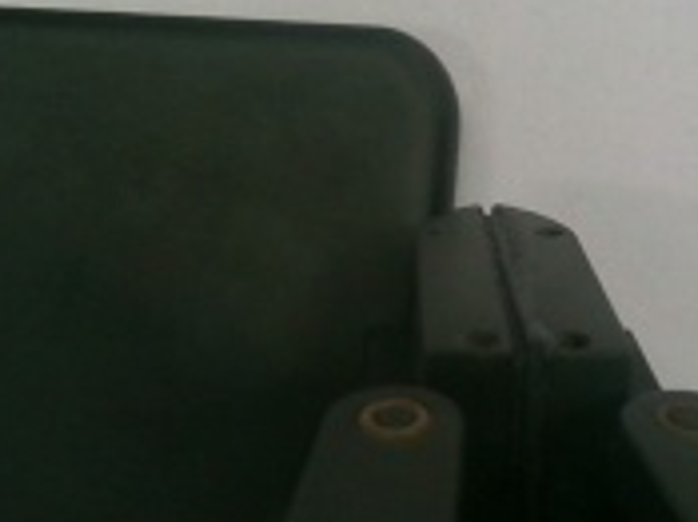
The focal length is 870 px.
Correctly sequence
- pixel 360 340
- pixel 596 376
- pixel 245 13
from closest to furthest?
1. pixel 596 376
2. pixel 360 340
3. pixel 245 13

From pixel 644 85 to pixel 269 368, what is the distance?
0.211 feet

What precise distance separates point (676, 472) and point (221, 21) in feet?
0.28

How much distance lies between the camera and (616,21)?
120 mm

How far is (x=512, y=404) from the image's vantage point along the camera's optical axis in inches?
2.91

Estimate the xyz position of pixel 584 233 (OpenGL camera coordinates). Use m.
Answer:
(0.032, 0.004, -0.116)

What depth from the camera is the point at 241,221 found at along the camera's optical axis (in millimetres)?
112

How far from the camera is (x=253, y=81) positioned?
115 millimetres

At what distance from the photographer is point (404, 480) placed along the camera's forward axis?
6.3 centimetres

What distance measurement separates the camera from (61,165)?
116 millimetres

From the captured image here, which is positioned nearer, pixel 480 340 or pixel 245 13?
pixel 480 340

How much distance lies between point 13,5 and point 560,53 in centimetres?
7.7

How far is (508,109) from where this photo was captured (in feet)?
0.39

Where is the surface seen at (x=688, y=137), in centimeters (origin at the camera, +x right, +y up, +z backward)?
(4.7, 1.7, -11.6)

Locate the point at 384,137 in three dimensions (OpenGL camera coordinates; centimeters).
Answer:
(0.5, 1.6, -11.2)

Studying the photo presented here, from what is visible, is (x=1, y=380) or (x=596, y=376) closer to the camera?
(x=596, y=376)

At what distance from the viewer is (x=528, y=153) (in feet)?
0.39

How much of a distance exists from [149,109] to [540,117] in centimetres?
5.3

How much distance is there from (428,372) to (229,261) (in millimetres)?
44

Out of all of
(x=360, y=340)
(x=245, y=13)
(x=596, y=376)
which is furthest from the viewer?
(x=245, y=13)

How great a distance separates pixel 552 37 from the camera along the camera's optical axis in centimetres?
12.1

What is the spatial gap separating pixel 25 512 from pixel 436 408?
0.06 meters

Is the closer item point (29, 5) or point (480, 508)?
point (480, 508)
